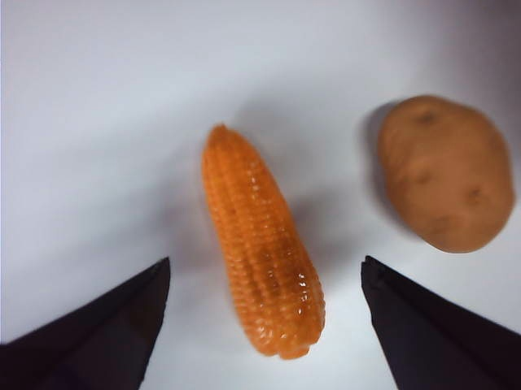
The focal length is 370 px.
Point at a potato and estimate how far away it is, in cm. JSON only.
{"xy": [444, 154], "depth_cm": 19.3}
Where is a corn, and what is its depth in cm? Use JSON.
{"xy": [275, 288], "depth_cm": 18.7}
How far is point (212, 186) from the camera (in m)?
0.205
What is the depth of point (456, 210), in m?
0.192
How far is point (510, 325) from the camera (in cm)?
23.7
